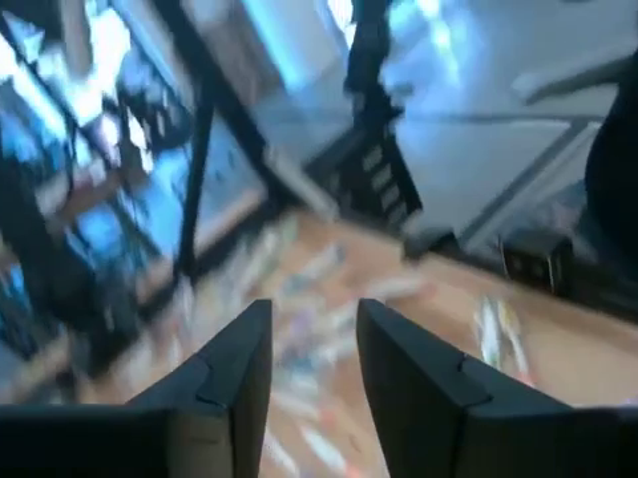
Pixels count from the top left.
Question: For this image, determine the depth of the spot at [415, 409]. In cm, please.
Answer: Roughly 7 centimeters.

Question: Less than 100 centimeters from the camera: is that where the spot at [593, 97] is?
Answer: no

Question: At what distance from the camera does the spot at [487, 189] appear? In cm, please.
Answer: About 200 centimeters from the camera.

Question: Which of these is closer to the viewer: the spot at [463, 141] or the spot at [356, 384]?
Answer: I'd say the spot at [356, 384].

Question: which is nearer, the spot at [512, 299] or the spot at [431, 267]
Answer: Should be the spot at [512, 299].

